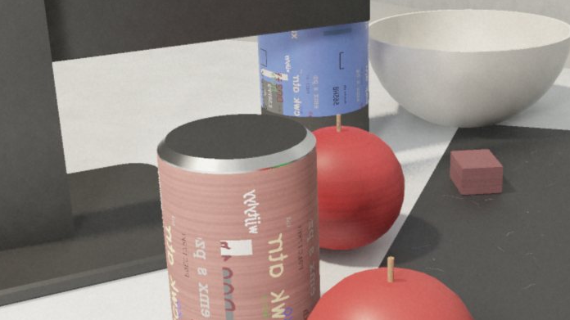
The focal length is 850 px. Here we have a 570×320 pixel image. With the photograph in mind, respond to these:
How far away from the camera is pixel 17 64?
0.488 metres

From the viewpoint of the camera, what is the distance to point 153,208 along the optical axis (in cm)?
57.0

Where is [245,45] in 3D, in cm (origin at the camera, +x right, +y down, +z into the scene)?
(-5.0, -14.5, 107.5)

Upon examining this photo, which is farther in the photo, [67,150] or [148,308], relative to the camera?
[67,150]

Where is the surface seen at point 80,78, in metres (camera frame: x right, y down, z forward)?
(-0.229, -0.092, 0.950)

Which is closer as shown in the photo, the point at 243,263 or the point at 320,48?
the point at 243,263

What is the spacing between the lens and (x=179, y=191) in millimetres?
373

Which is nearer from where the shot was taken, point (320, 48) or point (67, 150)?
point (320, 48)

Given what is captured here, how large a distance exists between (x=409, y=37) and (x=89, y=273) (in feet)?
1.458

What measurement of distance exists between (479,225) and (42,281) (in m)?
0.272

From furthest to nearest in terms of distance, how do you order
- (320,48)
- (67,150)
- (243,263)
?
1. (67,150)
2. (320,48)
3. (243,263)

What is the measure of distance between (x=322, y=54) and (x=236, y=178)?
288 mm

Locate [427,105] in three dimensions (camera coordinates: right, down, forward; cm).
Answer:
(11.9, -4.6, 70.7)

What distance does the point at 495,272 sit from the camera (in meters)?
0.488

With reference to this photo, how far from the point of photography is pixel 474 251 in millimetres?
514

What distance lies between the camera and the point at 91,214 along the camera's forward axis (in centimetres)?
56.4

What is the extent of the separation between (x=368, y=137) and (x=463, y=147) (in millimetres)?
205

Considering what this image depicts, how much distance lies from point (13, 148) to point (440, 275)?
0.854ft

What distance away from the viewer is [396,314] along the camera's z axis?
0.326 meters

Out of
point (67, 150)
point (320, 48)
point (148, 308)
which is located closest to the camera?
point (148, 308)

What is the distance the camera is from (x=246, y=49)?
1.053 meters

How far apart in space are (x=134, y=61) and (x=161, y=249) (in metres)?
0.541

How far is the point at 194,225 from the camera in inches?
14.74
